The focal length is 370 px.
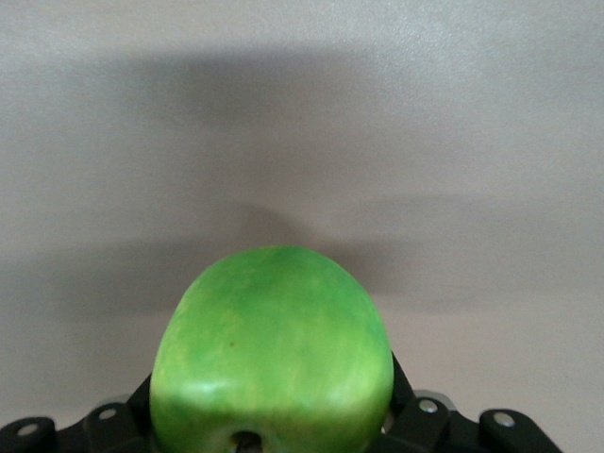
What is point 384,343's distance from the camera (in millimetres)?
118

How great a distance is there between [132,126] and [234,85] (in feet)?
0.189

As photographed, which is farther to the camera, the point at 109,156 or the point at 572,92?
the point at 109,156

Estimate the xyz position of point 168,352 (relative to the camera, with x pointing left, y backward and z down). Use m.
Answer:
(0.040, -0.106, 0.036)

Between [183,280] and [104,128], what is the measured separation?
0.313 feet

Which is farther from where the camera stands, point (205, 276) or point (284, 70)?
point (284, 70)

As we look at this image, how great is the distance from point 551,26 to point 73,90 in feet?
0.735

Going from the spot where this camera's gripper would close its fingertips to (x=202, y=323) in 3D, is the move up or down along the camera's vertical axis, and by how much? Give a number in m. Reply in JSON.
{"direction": "up", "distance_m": 0.032}

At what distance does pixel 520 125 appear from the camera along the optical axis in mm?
176

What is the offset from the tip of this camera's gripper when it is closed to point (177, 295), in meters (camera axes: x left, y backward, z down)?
(0.068, -0.064, -0.017)

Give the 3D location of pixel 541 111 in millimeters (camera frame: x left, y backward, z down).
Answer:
(-113, -173, -55)

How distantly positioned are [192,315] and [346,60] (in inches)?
5.12

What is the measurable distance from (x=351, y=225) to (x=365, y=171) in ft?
0.102

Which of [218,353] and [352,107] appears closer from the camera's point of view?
[218,353]

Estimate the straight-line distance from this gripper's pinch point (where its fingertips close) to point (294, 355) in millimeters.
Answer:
71

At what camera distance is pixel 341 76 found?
6.72 inches

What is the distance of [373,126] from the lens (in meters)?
0.180

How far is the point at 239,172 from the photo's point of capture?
193 mm

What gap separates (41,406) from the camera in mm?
277

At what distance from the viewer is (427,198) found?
0.194 meters

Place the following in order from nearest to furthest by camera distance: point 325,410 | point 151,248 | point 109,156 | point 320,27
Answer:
1. point 325,410
2. point 320,27
3. point 109,156
4. point 151,248

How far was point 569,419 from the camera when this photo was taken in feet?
0.843

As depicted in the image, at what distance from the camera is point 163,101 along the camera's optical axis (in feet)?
0.588

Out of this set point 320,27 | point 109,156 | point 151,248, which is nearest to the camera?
point 320,27

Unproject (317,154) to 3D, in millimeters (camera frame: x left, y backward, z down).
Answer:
(-7, -186, -38)

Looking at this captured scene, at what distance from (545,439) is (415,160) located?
12.9 cm

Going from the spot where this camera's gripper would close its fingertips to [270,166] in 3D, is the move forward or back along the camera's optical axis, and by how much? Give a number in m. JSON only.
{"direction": "forward", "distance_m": 0.027}
